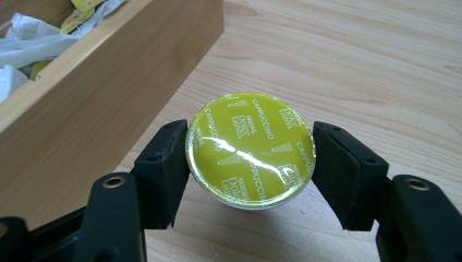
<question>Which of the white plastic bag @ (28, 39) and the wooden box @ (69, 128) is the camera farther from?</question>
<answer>the white plastic bag</answer>
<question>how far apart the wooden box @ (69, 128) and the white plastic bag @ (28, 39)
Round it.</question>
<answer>roughly 7 cm</answer>
